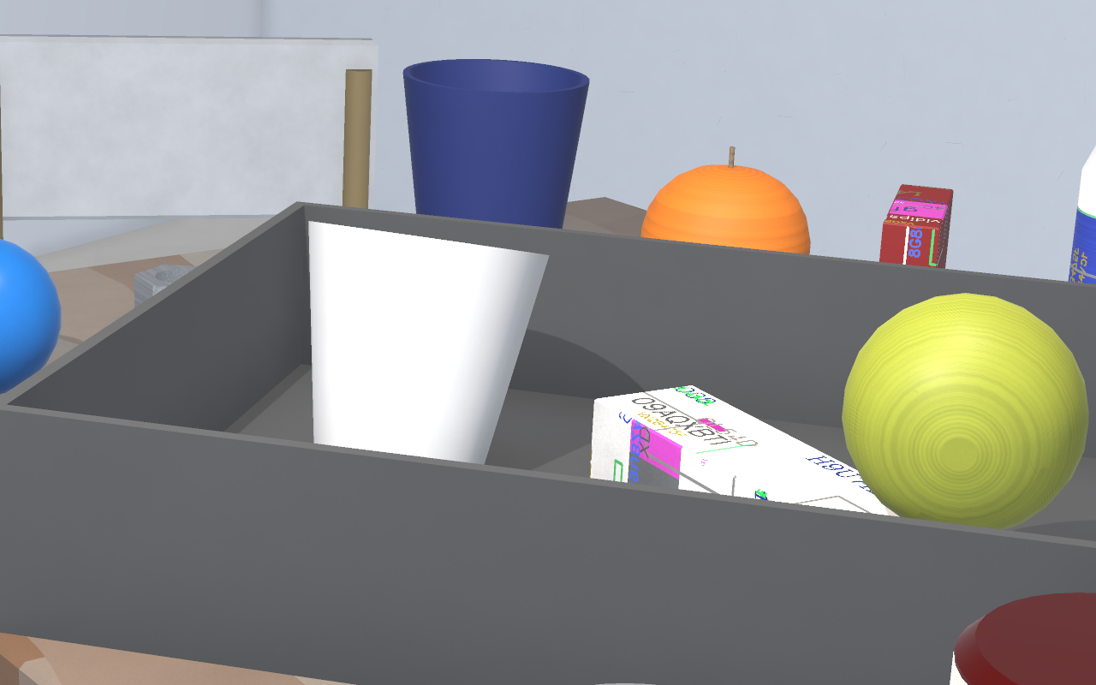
**Question:** How far is the cup at (494, 139) from where the picture was taken in cm? Tell me briefly.
**Answer:** It's about 106.8 centimetres away.

**Question:** From the viewpoint of this shot, is the surface at (25, 1) under 200 centimetres away? Reply YES or NO.
**Answer:** NO

**Question:** Which is the far one, the surface at (991, 481) or the surface at (677, 187)? Tell me briefly.
**Answer:** The surface at (677, 187) is farther.

**Question:** Quick check: how far is the surface at (493, 300) from the cup at (494, 139) in cm? Tell me briefly.
**Answer:** They're about 26.2 centimetres apart.

**Question:** Tell me the distance from the viewpoint to the surface at (161, 276). Report lengths in cm. Tell me briefly.
**Answer:** Its depth is about 106.1 centimetres.

